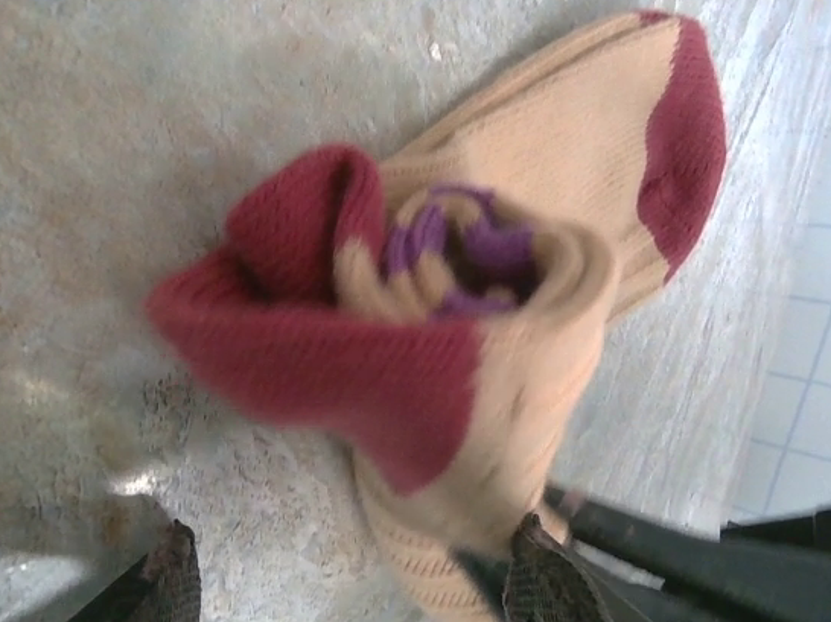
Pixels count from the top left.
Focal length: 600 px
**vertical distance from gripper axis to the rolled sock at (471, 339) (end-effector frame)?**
Up 1.5 inches

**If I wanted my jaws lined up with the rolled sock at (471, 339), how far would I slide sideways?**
Right 0.6 inches

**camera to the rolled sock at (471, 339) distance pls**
Around 3.2 inches

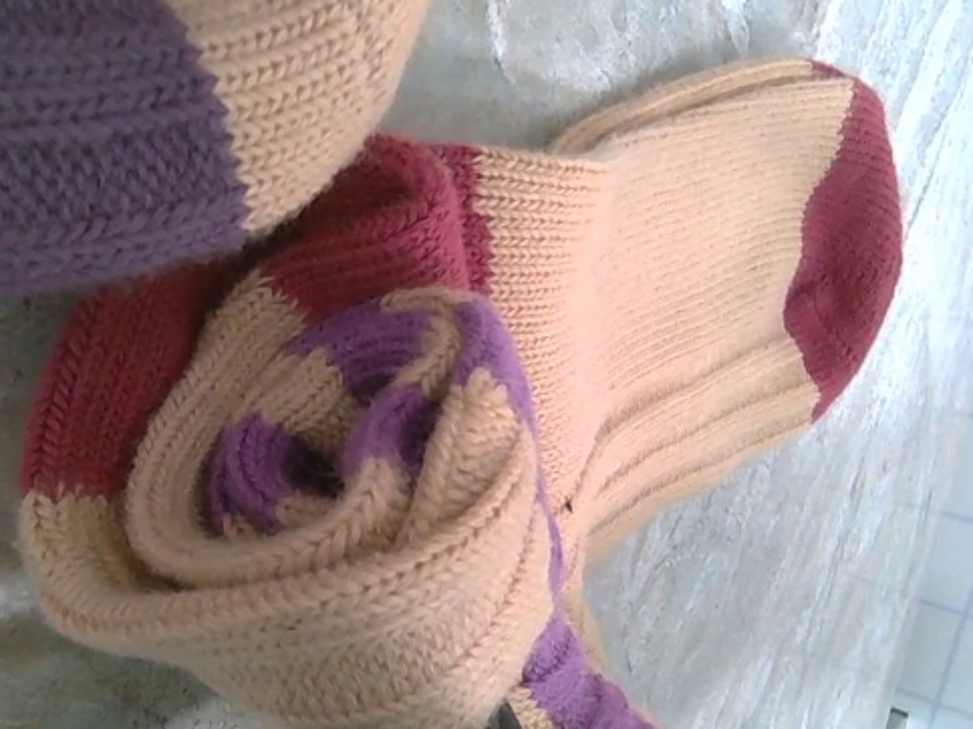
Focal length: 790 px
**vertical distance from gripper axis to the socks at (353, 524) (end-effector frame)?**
Up 1.5 inches

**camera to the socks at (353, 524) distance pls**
Around 2.5 inches

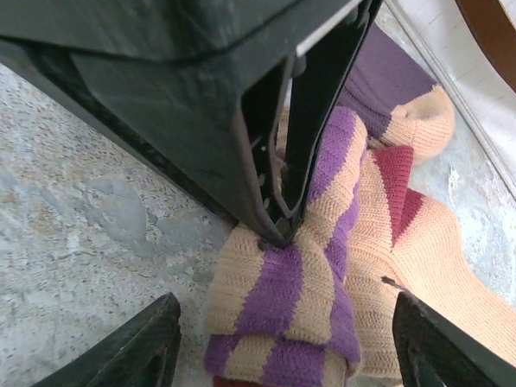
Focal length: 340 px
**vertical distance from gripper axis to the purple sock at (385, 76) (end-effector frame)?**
Up 1.9 inches

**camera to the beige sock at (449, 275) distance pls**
Around 6.0 inches

